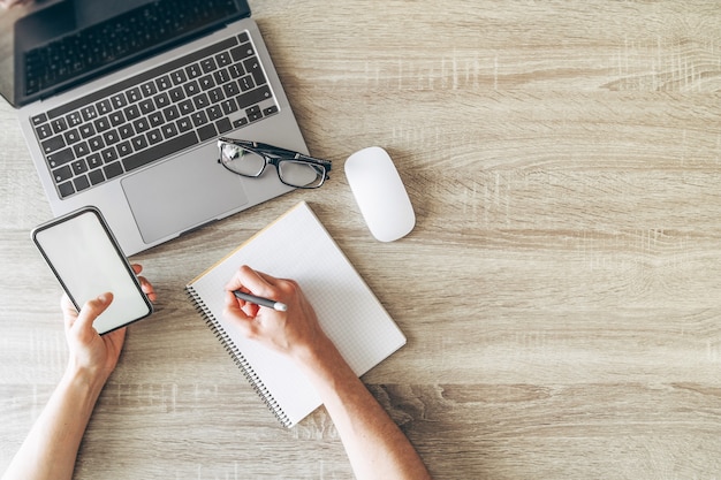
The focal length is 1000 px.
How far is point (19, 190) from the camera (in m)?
1.188
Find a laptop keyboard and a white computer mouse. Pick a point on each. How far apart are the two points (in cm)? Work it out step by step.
Laptop keyboard: at (154, 115), depth ≈ 116.8 cm
White computer mouse: at (380, 193), depth ≈ 115.7 cm
Gap in the image plane ≈ 28.0 cm
Depth gap = 116.8 − 115.7 = 1.1 cm
Distance = √(gap in the image plane² + depth gap²) = √(28.0² + 1.1²) = 28.0 cm
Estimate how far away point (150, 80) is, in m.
1.170
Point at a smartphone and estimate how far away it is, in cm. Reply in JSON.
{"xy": [92, 266], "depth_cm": 114.1}
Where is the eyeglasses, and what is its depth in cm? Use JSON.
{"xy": [273, 155], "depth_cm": 114.4}
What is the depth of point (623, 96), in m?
1.180
